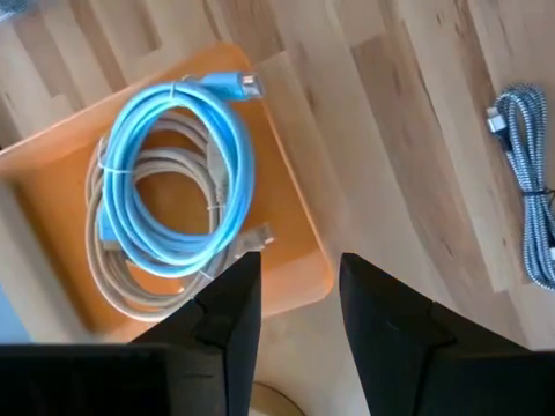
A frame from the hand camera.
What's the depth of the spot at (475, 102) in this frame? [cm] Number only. 28.5
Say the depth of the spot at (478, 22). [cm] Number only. 27.3
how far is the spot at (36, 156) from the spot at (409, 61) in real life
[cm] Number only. 30.6
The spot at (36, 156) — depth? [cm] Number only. 30.1
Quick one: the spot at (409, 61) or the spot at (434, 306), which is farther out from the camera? spot at (409, 61)
